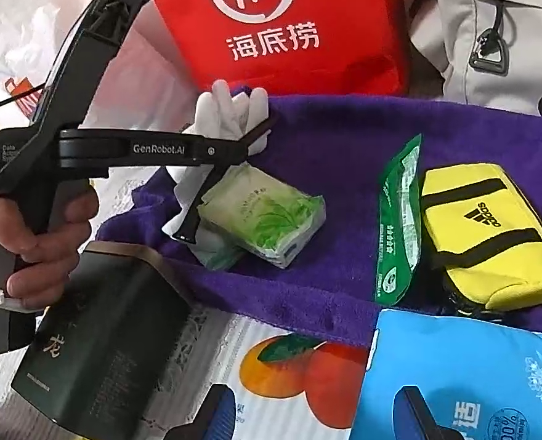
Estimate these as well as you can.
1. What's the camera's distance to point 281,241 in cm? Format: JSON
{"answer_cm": 23.7}
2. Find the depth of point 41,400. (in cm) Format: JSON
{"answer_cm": 17.1}
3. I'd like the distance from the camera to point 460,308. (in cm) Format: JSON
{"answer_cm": 16.9}
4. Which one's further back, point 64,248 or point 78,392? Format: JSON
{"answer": "point 64,248"}
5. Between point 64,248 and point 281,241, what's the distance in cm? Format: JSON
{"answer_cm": 13.4}
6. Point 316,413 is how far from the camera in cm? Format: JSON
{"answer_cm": 18.2}
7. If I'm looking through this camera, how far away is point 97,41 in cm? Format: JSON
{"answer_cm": 16.8}
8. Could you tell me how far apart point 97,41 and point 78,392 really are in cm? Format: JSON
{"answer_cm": 18.4}
